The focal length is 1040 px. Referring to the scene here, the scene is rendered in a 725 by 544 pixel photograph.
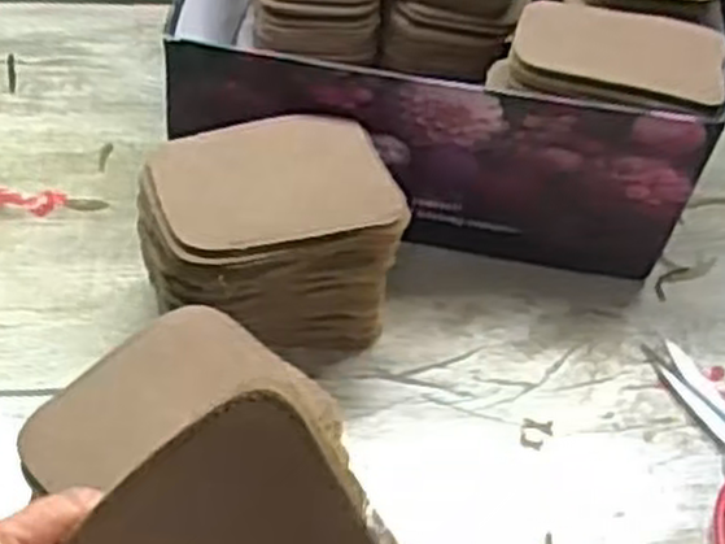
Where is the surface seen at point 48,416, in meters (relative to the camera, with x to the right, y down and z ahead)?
(-0.134, 0.061, 0.430)

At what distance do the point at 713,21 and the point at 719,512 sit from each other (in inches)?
12.14

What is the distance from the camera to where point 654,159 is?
23.57 inches

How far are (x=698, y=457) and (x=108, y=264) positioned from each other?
35.2 cm

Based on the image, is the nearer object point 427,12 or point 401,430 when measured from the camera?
point 401,430

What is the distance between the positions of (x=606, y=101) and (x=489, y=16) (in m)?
0.125

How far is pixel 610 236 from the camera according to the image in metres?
0.636

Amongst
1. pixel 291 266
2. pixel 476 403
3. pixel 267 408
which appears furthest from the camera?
pixel 476 403

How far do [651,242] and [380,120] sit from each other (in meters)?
0.180

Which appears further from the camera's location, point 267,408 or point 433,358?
point 433,358

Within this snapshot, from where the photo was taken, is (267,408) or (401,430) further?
(401,430)

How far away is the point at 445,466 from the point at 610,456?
9.0 cm

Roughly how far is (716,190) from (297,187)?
0.336 m

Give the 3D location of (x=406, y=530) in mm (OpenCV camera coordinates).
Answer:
(22, 129, 519)

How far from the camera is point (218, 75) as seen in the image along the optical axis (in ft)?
1.925

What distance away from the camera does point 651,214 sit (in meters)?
0.622

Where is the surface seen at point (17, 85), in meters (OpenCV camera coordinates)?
(-0.249, -0.135, 0.737)

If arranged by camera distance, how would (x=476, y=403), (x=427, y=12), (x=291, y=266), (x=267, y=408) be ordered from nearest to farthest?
(x=267, y=408) → (x=291, y=266) → (x=476, y=403) → (x=427, y=12)

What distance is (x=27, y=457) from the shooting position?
0.416 m

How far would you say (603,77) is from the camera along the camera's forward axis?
60.4cm

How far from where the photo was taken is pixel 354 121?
589 millimetres

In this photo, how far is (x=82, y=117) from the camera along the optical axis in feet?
2.354

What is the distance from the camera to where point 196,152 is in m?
0.552
